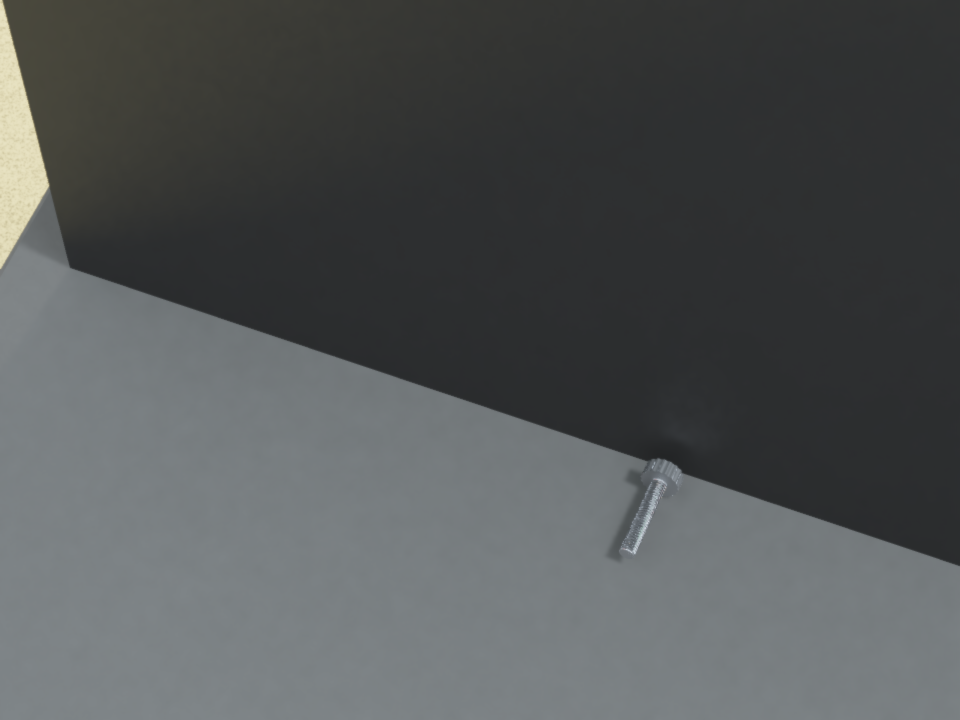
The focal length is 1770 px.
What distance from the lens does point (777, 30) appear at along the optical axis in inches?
9.37

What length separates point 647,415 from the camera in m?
0.314

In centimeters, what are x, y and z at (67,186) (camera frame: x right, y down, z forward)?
(-7.7, -3.2, 32.9)

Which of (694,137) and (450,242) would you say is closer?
(694,137)

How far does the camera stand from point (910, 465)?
29.6cm

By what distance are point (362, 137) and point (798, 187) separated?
0.237ft

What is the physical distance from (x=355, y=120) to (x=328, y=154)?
0.44 inches

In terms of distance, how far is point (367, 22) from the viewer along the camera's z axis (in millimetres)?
267

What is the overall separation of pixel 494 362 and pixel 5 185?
37.28 inches

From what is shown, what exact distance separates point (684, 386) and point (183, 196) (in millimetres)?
95

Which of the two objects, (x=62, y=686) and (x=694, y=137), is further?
(x=62, y=686)

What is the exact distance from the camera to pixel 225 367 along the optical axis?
1.102 feet

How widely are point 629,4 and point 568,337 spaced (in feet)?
0.250

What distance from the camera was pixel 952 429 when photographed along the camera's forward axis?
11.24 inches

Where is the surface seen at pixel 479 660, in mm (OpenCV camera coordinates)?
(0, 51, 299)

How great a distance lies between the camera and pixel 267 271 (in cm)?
32.5

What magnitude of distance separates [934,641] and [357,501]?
0.103 m

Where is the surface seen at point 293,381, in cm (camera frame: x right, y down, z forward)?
(-3.5, 0.4, 33.4)

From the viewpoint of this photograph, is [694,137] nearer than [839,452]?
Yes

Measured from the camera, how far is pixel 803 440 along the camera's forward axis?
0.992 feet

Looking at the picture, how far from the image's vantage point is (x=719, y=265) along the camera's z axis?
27.7 cm
